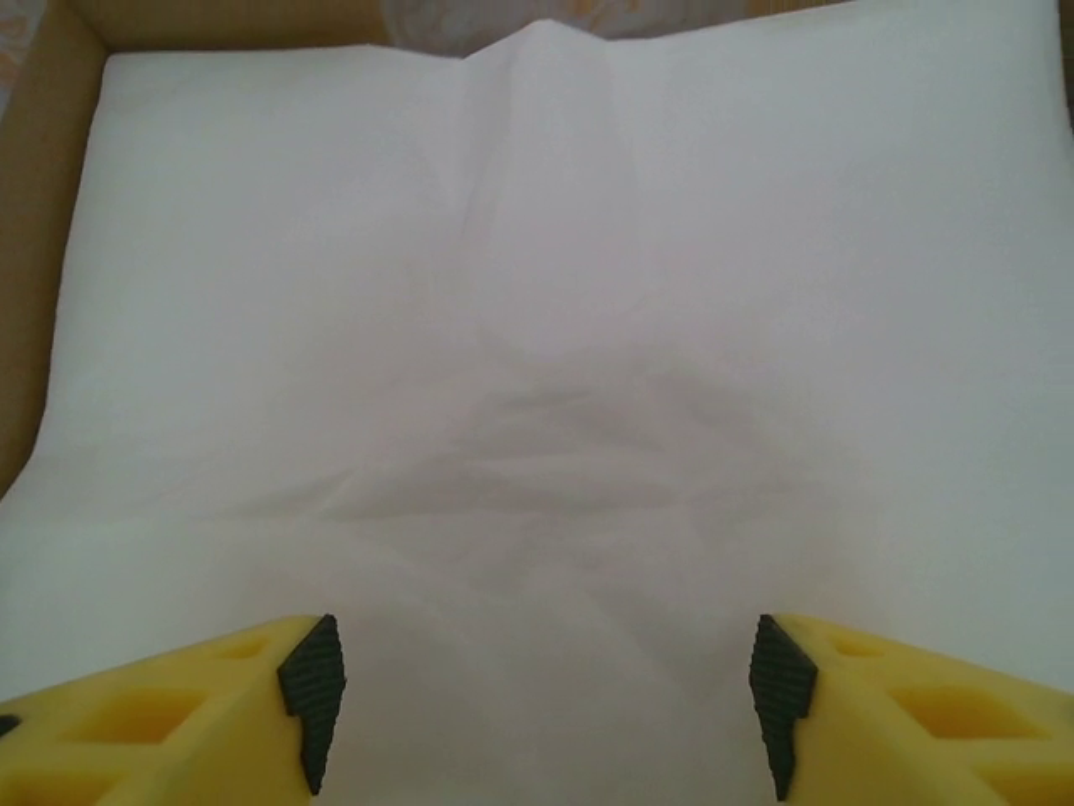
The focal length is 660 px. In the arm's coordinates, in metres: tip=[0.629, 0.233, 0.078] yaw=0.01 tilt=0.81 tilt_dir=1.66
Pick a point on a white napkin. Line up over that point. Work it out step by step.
White napkin: at (554, 336)
Spot straight below the gripper: (550, 643)
Error right in the image ~ 0.001 m
Error up in the image ~ 0.051 m
Image right, in the arm's axes = (cos(yaw), sin(yaw)) = (cos(0.01), sin(0.01)) = (1.000, 0.010)
Image up, in the arm's axes = (-sin(yaw), cos(yaw)) = (-0.010, 1.000)
Move = error right * image right + error up * image up = 0.001 * (1.000, 0.010) + 0.051 * (-0.010, 1.000) = (0.000, 0.051) m
Target = tip + move = (0.629, 0.233) + (0.000, 0.051) = (0.629, 0.284) m
Length of the move = sqrt(0.000**2 + 0.051**2) = 0.051 m
Lined up before moving (within 0.02 m)? 0.051 >= 0.02, so no
